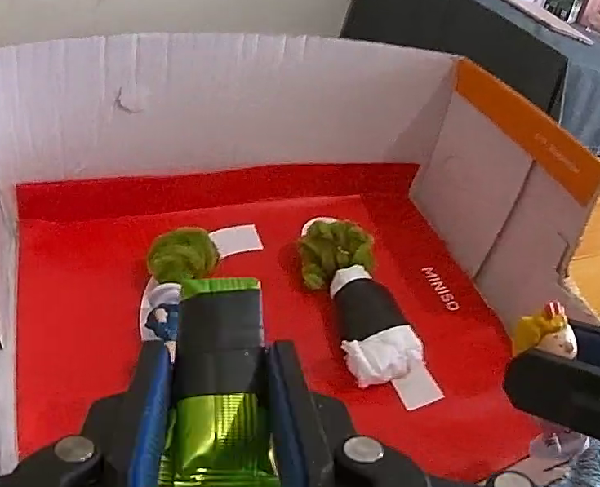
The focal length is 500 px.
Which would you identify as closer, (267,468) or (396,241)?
(267,468)

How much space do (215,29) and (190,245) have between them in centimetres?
107.3

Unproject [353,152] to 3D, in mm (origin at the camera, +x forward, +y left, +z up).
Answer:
(308, -34, 56)

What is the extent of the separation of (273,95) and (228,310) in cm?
17.2

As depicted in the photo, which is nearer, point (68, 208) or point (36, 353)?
point (36, 353)

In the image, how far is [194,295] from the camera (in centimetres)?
12.6

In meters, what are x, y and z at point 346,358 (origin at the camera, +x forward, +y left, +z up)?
(0.231, -0.023, -0.054)

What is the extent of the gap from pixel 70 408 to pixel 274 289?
0.397 ft

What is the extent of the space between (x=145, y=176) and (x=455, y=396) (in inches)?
7.79

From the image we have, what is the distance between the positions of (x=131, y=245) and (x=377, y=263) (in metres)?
0.141

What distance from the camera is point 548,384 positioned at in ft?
0.407

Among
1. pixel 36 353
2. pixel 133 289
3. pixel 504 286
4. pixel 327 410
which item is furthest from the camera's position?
pixel 504 286

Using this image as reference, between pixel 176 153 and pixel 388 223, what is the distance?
14.1cm

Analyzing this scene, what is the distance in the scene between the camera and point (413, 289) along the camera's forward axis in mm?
282

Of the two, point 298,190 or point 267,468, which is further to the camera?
point 298,190

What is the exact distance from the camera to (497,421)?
0.717ft

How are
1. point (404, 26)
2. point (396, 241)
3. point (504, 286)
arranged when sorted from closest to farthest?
point (504, 286), point (396, 241), point (404, 26)

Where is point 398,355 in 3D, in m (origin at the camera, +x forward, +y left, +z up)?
(0.222, -0.046, -0.050)

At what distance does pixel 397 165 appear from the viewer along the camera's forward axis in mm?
327

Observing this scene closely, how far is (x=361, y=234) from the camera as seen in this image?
0.873 feet

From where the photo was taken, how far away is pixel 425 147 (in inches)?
12.73

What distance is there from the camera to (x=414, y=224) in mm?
325

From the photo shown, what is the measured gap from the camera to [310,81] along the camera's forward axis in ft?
0.879
